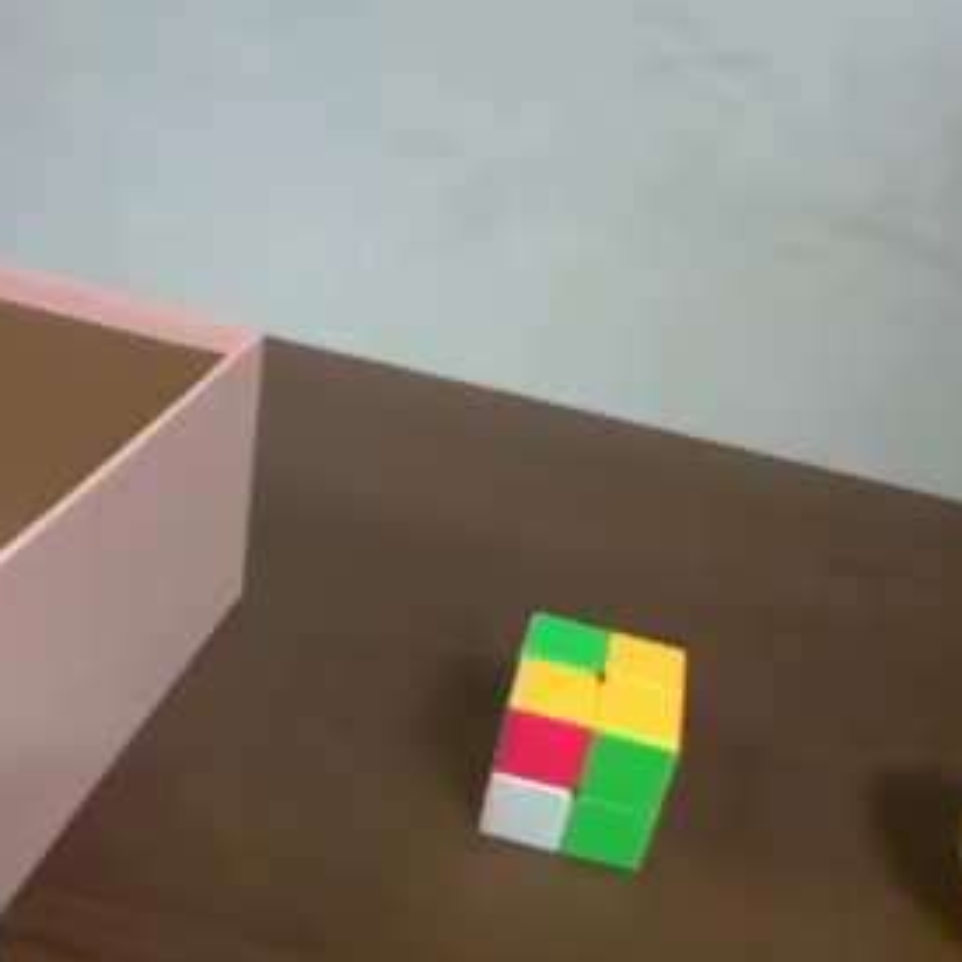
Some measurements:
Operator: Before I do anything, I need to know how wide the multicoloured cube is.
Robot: Approx. 0.049 metres
